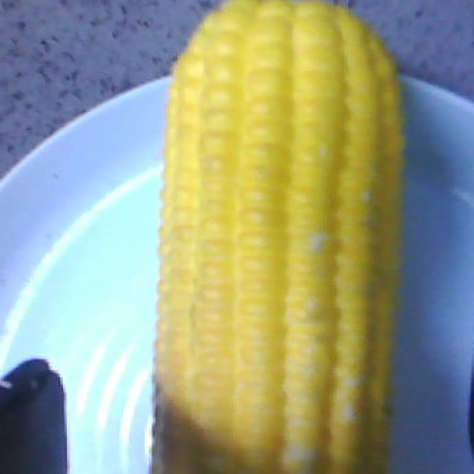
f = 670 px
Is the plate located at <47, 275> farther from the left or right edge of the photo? right
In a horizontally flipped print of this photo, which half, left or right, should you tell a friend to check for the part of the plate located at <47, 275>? right
